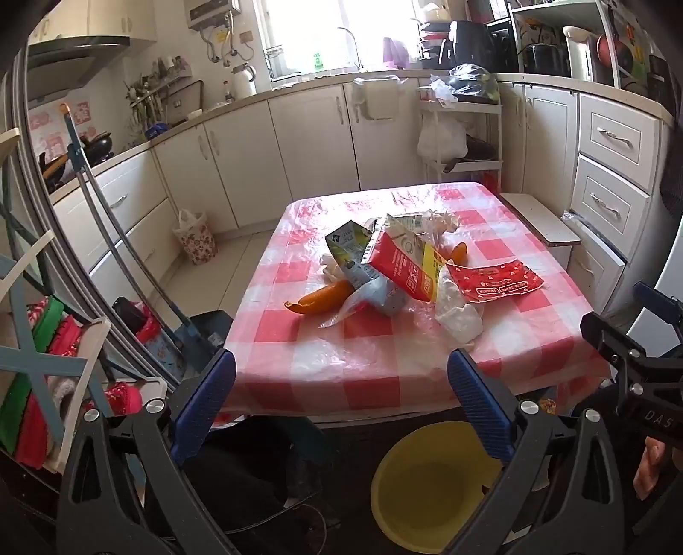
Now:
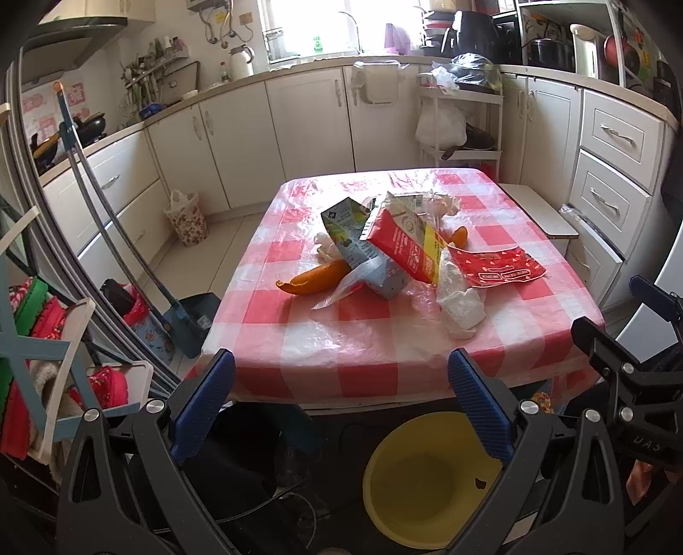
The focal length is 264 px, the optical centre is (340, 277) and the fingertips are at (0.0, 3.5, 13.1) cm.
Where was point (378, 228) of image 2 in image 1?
[377, 251]
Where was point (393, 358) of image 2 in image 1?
[395, 372]
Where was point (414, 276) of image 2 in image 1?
[413, 296]
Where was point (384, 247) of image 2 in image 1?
[384, 270]
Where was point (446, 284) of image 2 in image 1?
[444, 301]
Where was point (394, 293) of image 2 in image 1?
[395, 311]
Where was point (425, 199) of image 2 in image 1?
[424, 218]
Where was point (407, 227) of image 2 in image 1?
[407, 248]
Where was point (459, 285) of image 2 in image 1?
[457, 301]
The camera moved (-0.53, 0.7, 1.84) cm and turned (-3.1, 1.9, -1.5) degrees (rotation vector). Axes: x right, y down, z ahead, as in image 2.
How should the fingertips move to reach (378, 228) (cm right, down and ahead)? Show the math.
Same point in image 1: (377, 251)
Lens distortion: small
Without the rotation = (377, 251) rotated by (3.1, -1.9, 1.5) degrees = (369, 237)
Disparity in x = 369 − 378 = -9 px, too small to triangulate
Depth ≈ 23.4 cm
Right of the camera = (x − centre x) × depth ÷ focal length = (378 − 340) × 23.4 ÷ 264 = 3.4 cm
Down from the camera = (y − centre y) × depth ÷ focal length = (228 − 277) × 23.4 ÷ 264 = -4.3 cm
Offset = (right, down, depth) − fingertips = (3.4, -4.3, 23.4) − (0.0, 3.5, 13.1) = (3.4, -7.8, 10.3) cm
Between the fingers? no
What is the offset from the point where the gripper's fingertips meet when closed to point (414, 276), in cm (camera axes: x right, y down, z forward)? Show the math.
Same point in image 1: (413, 296)
Lens distortion: small
Without the rotation = (413, 296) rotated by (3.1, -1.9, 1.5) degrees = (403, 283)
Disparity in x = 403 − 414 = -11 px
Pixels from centre = 403 − 340 = 63 px
Depth = (focal length × move right − pixels from centre × move ahead) ÷ disparity = (264 × (-0.53) − 63 × 1.84) ÷ (-11) = (-139.92 − 115.92) ÷ (-11) = -255.84 ÷ (-11) = 23.3 cm
Right of the camera ≈ 6.7 cm
Down from the camera ≈ 0.0 cm
Offset = (right, down, depth) − fingertips = (6.7, 0.0, 23.3) − (0.0, 3.5, 13.1) = (6.7, -3.5, 10.2) cm
Between the fingers? no
